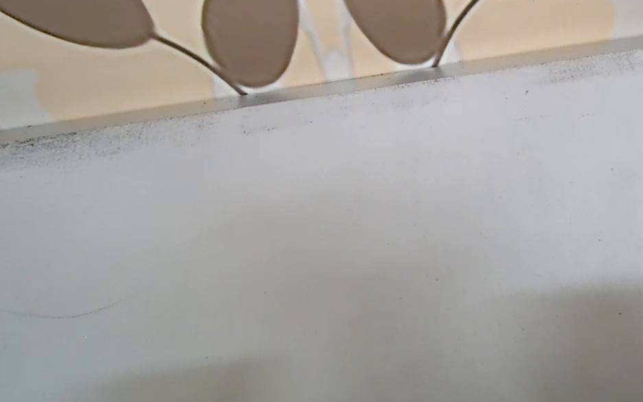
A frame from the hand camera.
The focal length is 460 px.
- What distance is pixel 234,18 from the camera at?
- Close to 36.5 centimetres.
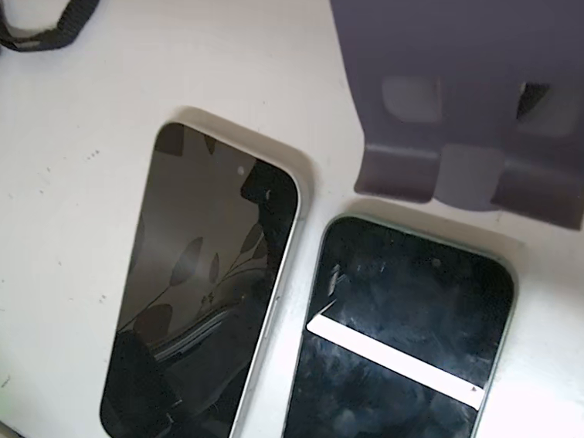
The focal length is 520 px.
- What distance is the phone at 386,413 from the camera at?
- Close to 18.8 centimetres.
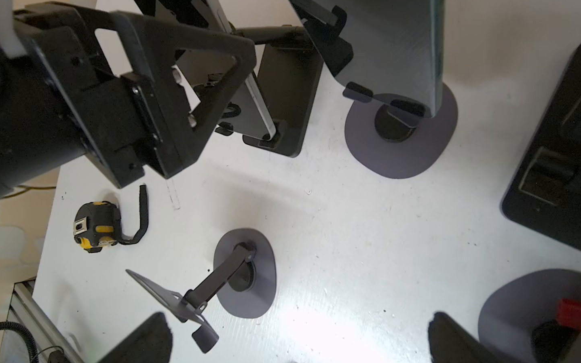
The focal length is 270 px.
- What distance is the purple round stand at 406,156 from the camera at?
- Close to 21.0 centimetres.
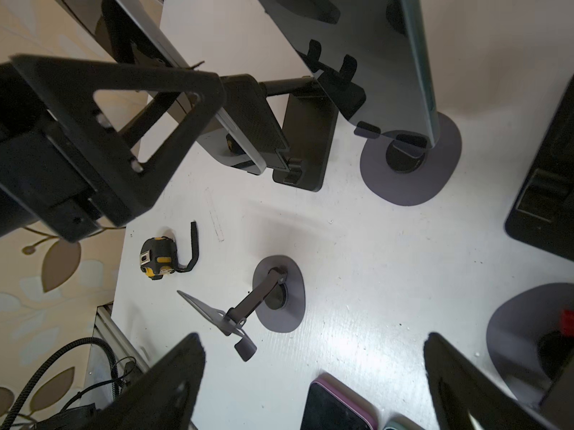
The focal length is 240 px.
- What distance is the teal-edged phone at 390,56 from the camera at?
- Close to 9.1 centimetres.
